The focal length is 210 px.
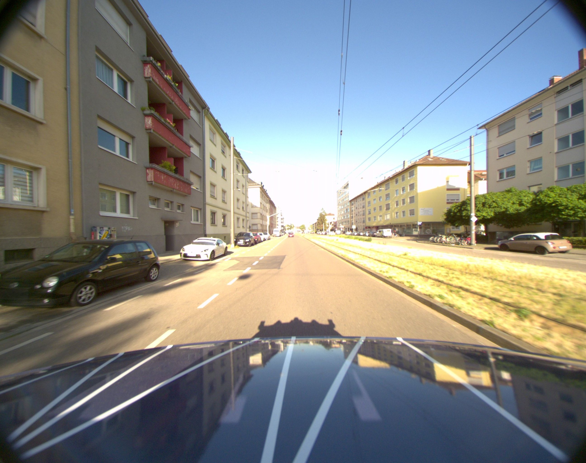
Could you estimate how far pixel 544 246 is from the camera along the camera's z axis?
13.9 metres

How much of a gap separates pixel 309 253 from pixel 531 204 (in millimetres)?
19163

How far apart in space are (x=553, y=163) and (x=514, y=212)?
6481 millimetres

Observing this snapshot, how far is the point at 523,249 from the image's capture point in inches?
595

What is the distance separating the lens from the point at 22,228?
22.5 feet

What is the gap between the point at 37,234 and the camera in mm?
7247

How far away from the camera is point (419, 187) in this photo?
42374 mm

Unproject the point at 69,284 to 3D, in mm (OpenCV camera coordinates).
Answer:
(-4853, 1085, 4455)

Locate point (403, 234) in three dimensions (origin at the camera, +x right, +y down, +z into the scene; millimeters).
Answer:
(26246, 52, 49372)

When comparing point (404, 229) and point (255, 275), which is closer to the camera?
point (255, 275)

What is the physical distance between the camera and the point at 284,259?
41.0 feet

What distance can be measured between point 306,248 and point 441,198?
38.9m

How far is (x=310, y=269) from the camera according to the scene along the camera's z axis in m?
8.78

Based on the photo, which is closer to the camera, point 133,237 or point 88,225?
point 88,225

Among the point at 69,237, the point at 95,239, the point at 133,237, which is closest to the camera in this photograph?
the point at 69,237

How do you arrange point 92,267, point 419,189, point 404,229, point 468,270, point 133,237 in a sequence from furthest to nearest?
point 404,229, point 419,189, point 133,237, point 468,270, point 92,267

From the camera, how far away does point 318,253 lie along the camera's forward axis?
1446 cm

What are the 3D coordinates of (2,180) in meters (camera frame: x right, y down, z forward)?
(-9.29, -1.69, 6.56)

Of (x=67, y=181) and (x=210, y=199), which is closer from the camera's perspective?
(x=67, y=181)

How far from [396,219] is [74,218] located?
55837 mm

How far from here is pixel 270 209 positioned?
7465 cm

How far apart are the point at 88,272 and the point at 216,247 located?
7.97 meters

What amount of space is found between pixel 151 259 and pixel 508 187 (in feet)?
118
